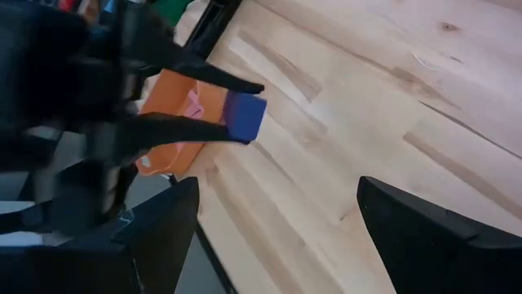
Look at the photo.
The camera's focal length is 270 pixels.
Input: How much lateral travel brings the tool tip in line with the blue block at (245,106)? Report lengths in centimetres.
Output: 1.8 cm left
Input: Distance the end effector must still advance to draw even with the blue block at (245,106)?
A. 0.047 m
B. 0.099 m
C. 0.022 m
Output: A
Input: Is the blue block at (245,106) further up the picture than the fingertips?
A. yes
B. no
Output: A
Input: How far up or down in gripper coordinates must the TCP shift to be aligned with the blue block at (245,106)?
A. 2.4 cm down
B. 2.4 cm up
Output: B
